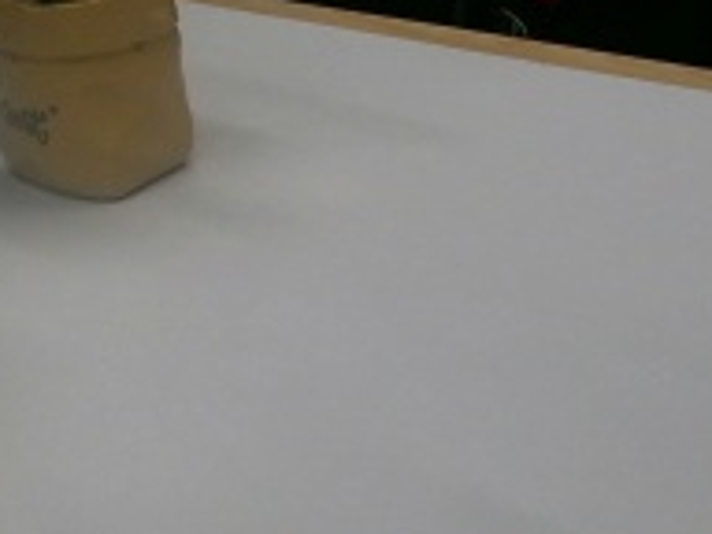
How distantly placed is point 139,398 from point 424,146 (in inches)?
7.37

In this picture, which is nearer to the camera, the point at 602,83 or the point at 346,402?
the point at 346,402

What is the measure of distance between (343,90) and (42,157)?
16.2 centimetres

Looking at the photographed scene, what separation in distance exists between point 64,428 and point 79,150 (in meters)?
0.13

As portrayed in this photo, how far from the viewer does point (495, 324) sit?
0.796ft

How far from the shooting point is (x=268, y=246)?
0.28 m

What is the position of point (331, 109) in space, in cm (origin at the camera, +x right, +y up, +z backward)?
(-1.2, 7.5, -39.5)

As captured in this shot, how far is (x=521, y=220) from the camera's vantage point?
29.8 centimetres

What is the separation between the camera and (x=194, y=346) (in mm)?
235

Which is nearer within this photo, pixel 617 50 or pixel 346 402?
pixel 346 402

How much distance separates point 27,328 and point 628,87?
1.002ft

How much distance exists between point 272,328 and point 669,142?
0.20 metres

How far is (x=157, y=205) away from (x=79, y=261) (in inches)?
1.81

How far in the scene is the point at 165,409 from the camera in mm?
212

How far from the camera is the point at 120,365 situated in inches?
8.96

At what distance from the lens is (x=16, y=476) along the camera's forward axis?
0.19 metres

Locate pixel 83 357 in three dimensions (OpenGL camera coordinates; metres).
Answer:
(-0.081, -0.027, -0.231)

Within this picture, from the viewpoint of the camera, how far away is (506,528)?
177mm

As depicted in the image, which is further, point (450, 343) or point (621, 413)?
point (450, 343)

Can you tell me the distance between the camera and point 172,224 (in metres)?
0.30

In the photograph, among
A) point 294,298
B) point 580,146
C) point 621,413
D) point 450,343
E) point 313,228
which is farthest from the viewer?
point 580,146

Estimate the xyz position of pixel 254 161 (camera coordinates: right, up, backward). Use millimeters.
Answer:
(-44, 45, -345)

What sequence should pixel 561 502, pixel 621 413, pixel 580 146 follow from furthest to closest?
pixel 580 146
pixel 621 413
pixel 561 502
